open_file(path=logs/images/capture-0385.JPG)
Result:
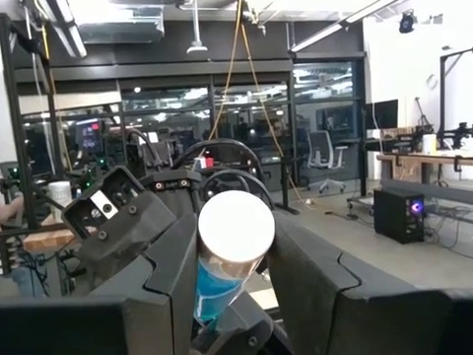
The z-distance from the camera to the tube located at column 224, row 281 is 0.1 meters.
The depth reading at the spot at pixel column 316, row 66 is 5.3 meters.
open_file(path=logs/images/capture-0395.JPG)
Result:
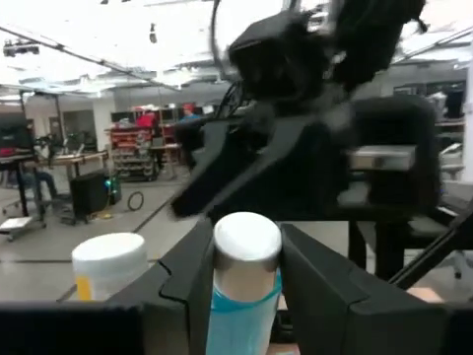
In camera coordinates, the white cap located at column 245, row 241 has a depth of 0.1 meters.
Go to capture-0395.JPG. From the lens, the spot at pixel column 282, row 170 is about 0.2 meters away.
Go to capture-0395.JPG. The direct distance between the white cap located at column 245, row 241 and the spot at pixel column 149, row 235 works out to 3.7 meters.
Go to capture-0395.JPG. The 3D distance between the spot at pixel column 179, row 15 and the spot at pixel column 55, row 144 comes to 2.8 meters.
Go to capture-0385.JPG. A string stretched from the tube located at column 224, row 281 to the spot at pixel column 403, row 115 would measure 4.9 meters.
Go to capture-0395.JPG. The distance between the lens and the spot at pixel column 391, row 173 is 0.2 meters.
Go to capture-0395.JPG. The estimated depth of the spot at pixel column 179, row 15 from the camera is 5.1 meters.
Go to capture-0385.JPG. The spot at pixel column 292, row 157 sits 5.3 meters from the camera.
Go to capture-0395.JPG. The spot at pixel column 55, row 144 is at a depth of 4.7 meters.
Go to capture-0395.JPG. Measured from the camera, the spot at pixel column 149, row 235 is 3.6 meters away.
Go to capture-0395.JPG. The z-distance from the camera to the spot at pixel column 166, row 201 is 4.8 meters.
